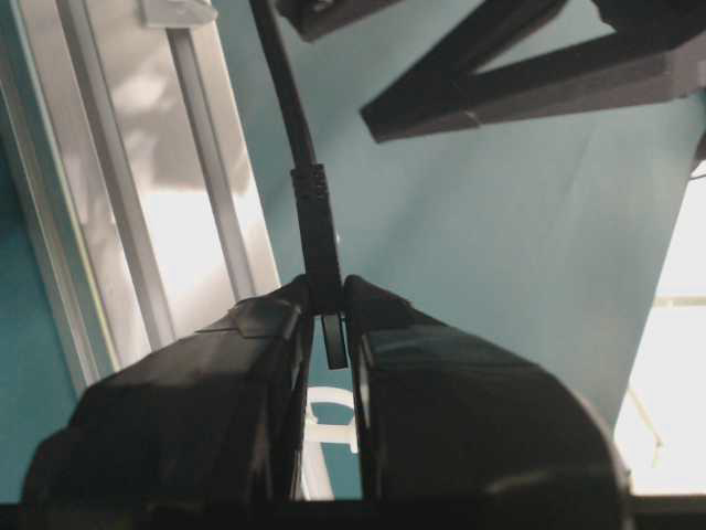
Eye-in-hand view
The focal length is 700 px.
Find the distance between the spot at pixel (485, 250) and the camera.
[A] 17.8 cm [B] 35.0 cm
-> [B]
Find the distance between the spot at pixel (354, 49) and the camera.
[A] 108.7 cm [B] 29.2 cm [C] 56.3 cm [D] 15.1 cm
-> [B]
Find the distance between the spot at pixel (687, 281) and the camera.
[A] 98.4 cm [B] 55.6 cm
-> [B]
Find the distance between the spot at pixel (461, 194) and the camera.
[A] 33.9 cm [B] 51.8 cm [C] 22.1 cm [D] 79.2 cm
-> [A]
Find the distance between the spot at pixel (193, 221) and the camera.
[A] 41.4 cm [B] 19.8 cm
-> [B]
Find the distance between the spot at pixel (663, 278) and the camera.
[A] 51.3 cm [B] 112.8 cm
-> [A]
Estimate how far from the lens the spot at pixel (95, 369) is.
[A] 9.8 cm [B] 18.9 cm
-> [B]
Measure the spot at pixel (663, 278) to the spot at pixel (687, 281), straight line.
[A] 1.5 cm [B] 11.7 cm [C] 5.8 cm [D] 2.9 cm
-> [C]
